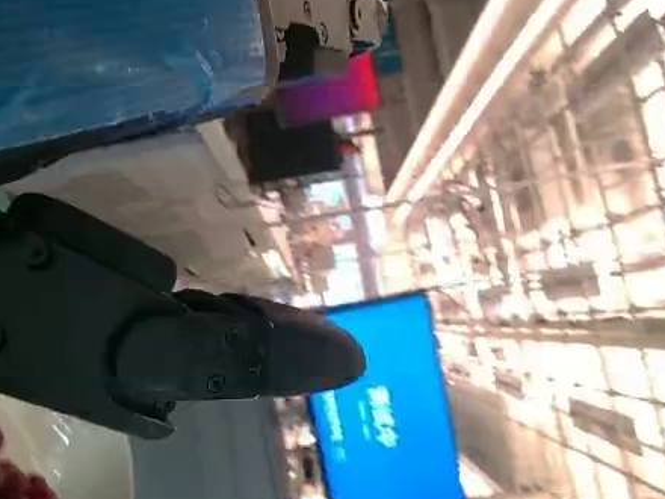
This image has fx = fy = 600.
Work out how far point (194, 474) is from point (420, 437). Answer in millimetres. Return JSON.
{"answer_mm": 626}
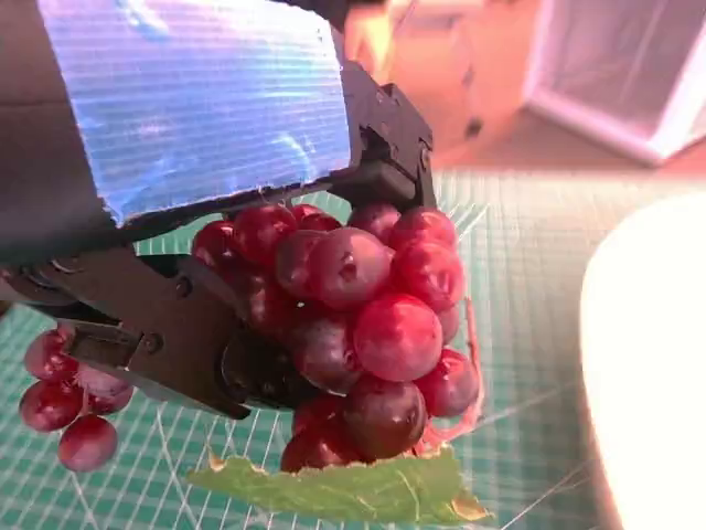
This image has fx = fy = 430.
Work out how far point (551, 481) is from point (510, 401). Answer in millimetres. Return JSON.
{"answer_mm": 37}
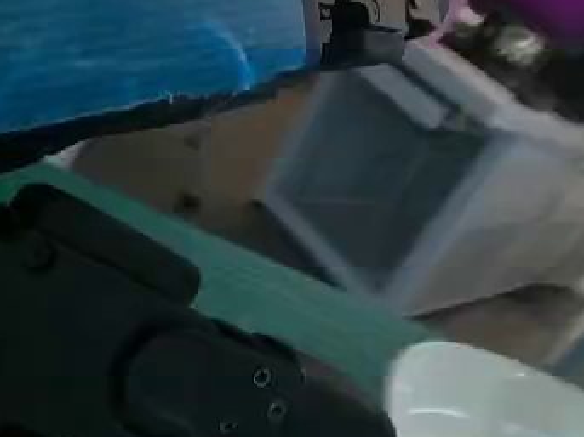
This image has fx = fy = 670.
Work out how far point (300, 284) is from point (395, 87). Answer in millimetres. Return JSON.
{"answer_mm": 1643}
